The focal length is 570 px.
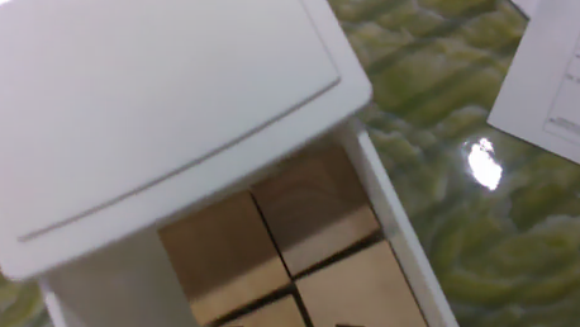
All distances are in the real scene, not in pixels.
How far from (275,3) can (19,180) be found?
132 millimetres

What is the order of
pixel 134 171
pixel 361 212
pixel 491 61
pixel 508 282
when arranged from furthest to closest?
pixel 491 61 → pixel 508 282 → pixel 361 212 → pixel 134 171

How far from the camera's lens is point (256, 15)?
0.253m

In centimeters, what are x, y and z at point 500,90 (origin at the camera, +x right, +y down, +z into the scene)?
(16.3, -5.6, 44.1)

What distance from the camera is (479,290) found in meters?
0.413

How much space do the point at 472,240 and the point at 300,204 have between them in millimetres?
188

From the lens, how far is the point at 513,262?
0.416 meters

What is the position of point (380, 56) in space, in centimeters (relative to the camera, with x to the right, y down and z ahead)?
(7.1, -8.4, 44.9)

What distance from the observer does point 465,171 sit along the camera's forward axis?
430 mm

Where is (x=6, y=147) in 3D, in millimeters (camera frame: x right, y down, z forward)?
(-119, -7, 244)

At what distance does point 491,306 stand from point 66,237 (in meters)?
0.304

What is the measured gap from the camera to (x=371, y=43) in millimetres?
451

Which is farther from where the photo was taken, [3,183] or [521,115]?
[521,115]

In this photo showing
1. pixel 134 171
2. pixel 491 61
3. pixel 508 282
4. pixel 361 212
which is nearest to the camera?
pixel 134 171

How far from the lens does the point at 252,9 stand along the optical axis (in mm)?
254

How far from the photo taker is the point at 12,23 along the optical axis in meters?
0.255

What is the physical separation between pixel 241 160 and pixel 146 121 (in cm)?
4.4

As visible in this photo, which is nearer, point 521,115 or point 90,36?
point 90,36

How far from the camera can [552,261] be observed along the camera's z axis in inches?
16.38

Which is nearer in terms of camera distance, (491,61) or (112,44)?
(112,44)

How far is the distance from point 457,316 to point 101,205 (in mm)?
279

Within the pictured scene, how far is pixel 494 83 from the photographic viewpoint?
17.44 inches

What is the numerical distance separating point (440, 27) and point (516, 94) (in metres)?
0.079
